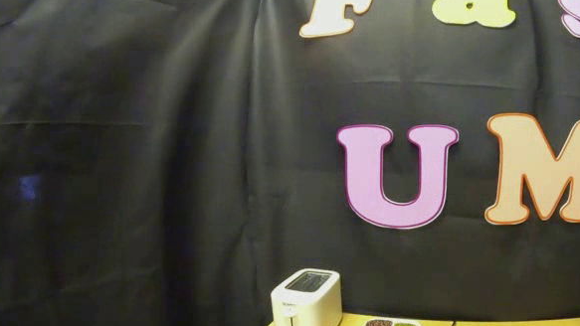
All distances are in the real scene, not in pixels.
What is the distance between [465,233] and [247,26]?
0.967 metres

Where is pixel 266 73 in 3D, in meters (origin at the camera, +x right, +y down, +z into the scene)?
(-0.088, -0.316, 0.961)

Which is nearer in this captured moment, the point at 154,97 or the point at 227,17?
the point at 154,97

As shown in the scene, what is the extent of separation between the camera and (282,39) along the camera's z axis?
944mm

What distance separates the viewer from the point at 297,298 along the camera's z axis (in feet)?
2.032

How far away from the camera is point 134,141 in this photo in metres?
0.694

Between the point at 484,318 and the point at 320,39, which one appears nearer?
the point at 484,318

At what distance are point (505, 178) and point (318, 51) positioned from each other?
2.118 feet

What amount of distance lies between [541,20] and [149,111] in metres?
1.043

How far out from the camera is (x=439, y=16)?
734 millimetres

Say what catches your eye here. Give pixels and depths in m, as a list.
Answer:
- white toaster (305, 308): 0.602 m

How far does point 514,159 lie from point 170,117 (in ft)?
2.798

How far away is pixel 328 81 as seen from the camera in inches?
33.71

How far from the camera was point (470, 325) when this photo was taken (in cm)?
61.9

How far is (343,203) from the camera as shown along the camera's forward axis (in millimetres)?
811

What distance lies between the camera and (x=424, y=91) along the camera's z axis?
28.83 inches

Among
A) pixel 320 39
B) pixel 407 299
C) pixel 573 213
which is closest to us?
pixel 573 213

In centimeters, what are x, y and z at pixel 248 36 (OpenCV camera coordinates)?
(-16.4, -47.1, 97.6)
